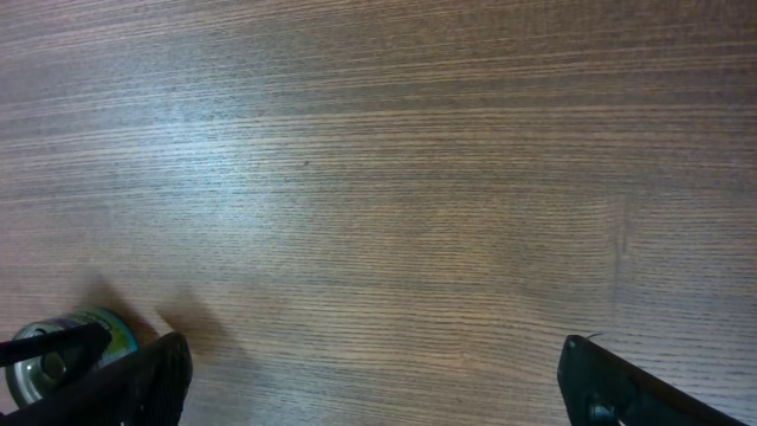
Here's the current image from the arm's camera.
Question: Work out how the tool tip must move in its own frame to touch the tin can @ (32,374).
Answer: 8.3 in to the left, then 4.6 in down, then 3.9 in forward

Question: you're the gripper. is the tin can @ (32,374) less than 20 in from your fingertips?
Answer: yes

